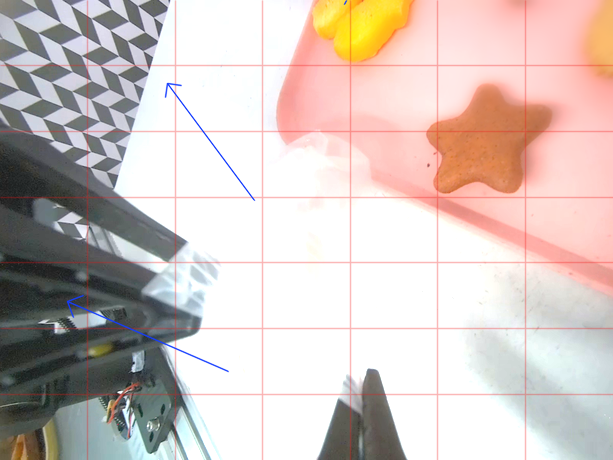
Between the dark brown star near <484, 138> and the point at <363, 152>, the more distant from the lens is the point at <363, 152>.
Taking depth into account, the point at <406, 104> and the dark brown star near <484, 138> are 2 in apart.
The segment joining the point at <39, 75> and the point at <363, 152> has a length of 21 in.
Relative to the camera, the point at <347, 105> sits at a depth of 7 in.
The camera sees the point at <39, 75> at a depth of 17 in.
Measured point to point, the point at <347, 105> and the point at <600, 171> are 5 in apart.
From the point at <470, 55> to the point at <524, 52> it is 1 in.
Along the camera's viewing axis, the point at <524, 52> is 4 in out.
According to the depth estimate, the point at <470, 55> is 5 in from the camera.
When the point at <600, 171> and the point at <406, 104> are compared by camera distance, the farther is the point at <406, 104>.
